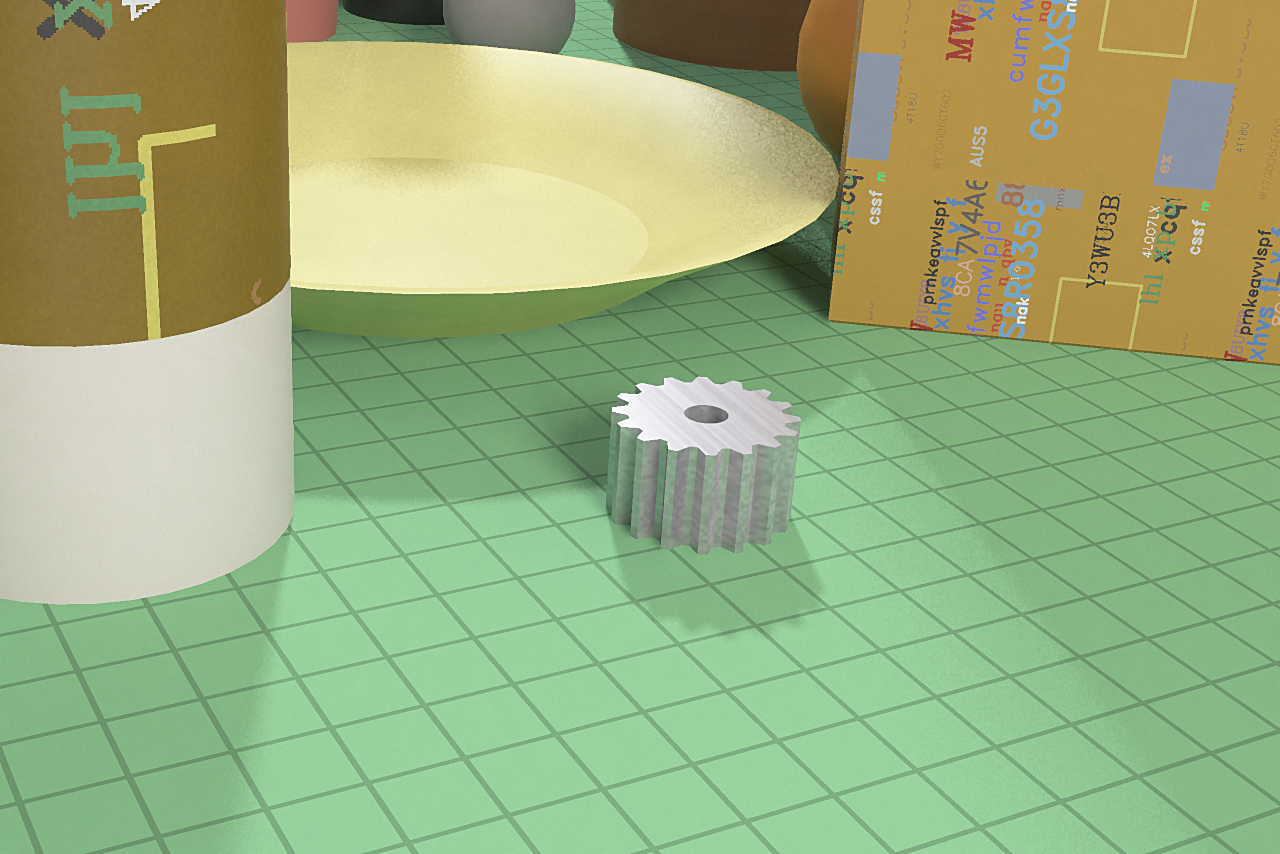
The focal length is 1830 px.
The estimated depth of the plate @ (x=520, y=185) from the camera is 0.443 meters.
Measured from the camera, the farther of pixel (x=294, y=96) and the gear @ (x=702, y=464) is pixel (x=294, y=96).
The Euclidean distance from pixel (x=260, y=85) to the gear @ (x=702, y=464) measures 0.087 meters.
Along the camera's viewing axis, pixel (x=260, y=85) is 0.252 meters out.
